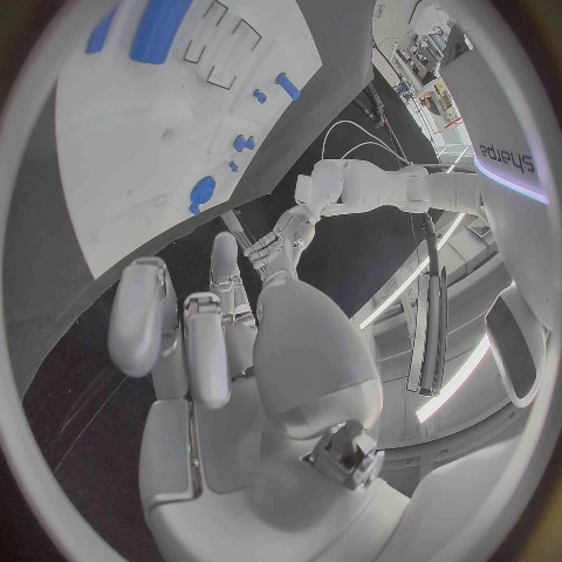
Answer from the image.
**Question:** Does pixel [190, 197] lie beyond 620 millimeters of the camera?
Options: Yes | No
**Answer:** No

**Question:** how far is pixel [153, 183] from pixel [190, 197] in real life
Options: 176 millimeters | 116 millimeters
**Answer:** 116 millimeters

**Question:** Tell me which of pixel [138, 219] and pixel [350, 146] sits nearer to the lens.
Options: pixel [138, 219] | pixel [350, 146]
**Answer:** pixel [138, 219]

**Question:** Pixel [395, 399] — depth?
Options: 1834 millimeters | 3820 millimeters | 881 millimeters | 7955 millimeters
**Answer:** 1834 millimeters

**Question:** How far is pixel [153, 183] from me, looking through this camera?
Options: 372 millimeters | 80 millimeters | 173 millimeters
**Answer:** 173 millimeters

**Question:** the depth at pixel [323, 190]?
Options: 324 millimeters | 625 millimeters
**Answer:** 324 millimeters

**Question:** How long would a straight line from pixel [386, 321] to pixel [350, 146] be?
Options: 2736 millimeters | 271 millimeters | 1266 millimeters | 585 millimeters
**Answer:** 2736 millimeters

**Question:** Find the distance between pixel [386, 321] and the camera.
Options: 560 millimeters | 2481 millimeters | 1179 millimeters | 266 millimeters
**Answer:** 2481 millimeters

